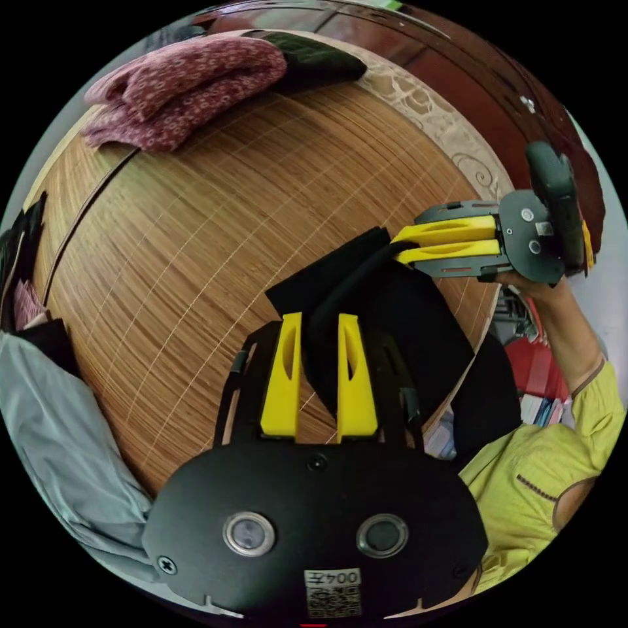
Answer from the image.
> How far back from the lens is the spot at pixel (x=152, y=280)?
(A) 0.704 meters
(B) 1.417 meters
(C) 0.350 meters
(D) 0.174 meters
(D) 0.174 meters
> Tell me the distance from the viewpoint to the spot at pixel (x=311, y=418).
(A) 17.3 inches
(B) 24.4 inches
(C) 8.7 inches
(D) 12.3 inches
(C) 8.7 inches
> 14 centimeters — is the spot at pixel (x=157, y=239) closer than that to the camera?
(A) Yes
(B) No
(B) No
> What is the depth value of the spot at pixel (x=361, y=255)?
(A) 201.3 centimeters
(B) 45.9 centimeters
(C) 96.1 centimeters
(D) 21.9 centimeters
(D) 21.9 centimeters
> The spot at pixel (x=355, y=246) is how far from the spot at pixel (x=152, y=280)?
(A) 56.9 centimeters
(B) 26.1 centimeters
(B) 26.1 centimeters
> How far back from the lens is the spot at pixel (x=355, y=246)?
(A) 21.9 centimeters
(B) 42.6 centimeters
(A) 21.9 centimeters
